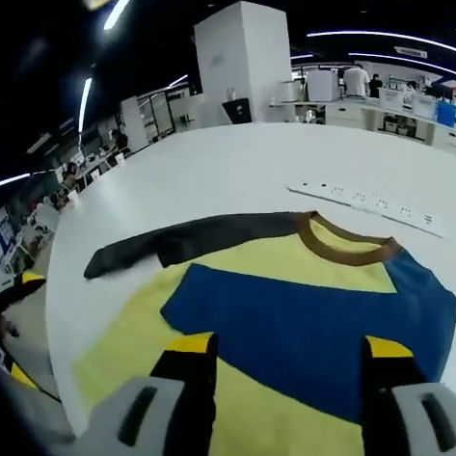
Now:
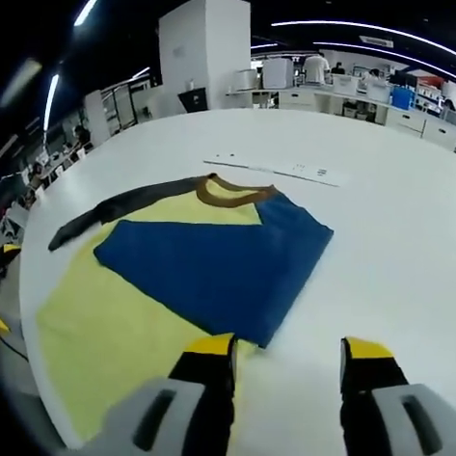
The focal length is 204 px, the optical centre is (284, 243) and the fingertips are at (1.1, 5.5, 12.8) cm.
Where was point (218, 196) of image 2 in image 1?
[333, 246]
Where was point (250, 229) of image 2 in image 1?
[384, 299]
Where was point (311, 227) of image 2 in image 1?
[441, 295]
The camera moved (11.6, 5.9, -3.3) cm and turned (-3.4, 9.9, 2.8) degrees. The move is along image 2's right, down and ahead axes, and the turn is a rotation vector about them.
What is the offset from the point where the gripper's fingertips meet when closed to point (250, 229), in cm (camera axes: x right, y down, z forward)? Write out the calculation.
In image 1: (384, 299)
Lens distortion: too large to triangulate
Depth ~ 23.9 cm
Right of the camera = (x - centre x) * depth / focal length = (250 - 284) * 23.9 / 204 = -4.0 cm
Down from the camera = (y - centre y) * depth / focal length = (229 - 243) * 23.9 / 204 = -1.6 cm
Offset = (right, down, depth) - fingertips = (-4.0, -1.6, 23.9) - (1.1, 5.5, 12.8) = (-5.1, -7.1, 11.1) cm
Between the fingers? no
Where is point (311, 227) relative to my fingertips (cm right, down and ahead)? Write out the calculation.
In image 1: (441, 295)
Lens distortion: too large to triangulate
Depth ~ 24.0 cm
Right of the camera = (x - centre x) * depth / focal length = (311 - 284) * 24.0 / 204 = 3.2 cm
Down from the camera = (y - centre y) * depth / focal length = (227 - 243) * 24.0 / 204 = -1.9 cm
Offset = (right, down, depth) - fingertips = (3.2, -1.9, 24.0) - (1.1, 5.5, 12.8) = (2.1, -7.4, 11.2) cm
Between the fingers? no
